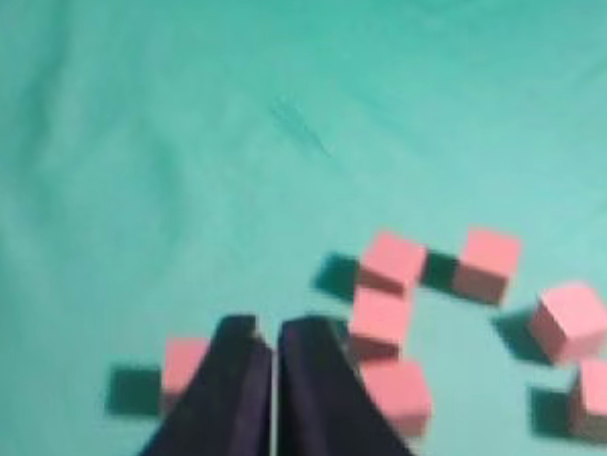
### What is the distance between the camera and the spot at pixel (505,399)?
0.547 meters

### Give the depth of the cubes near (569,320) relative to the camera.
0.554 meters

### Which is at less depth: the spot at pixel (146,454) or the spot at pixel (458,11)?
the spot at pixel (146,454)

### distance from camera to the spot at pixel (256,401)?
0.099 meters

### Measured from the camera, is the spot at pixel (5,35) farther than the spot at pixel (319,277)?
yes

### Depth to the spot at pixel (252,127), please.
0.678 meters

